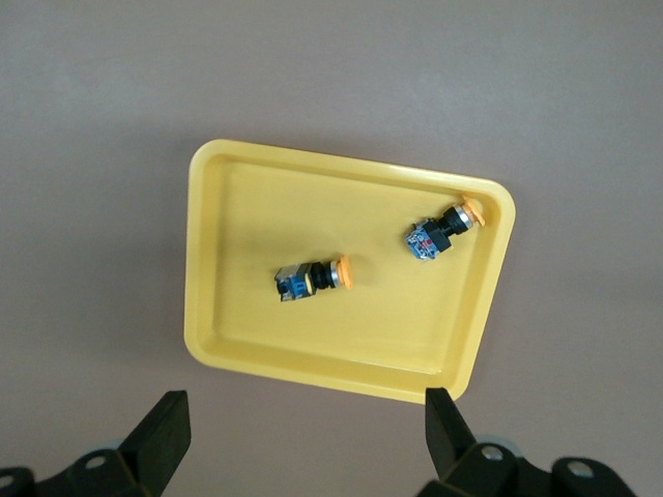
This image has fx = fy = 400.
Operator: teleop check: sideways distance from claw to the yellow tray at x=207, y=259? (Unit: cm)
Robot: Left: 13.0 centimeters.
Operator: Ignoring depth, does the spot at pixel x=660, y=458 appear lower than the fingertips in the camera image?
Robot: Yes.
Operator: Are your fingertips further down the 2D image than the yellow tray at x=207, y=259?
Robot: Yes.
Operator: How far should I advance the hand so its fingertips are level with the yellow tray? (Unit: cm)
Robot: ~29.5 centimeters.
